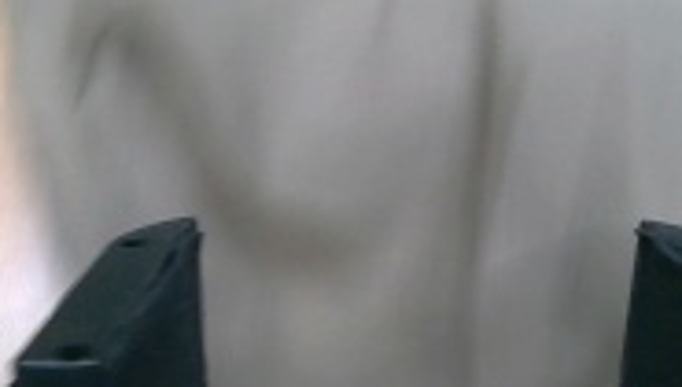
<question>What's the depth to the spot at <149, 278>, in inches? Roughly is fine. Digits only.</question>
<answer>3</answer>
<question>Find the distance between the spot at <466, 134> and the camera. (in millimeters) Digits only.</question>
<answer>155</answer>
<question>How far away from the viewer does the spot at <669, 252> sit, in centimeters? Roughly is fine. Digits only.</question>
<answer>9</answer>
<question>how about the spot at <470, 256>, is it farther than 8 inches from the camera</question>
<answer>no</answer>
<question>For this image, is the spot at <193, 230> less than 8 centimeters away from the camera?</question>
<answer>no</answer>
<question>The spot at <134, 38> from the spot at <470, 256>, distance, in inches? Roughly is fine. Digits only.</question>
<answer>3</answer>
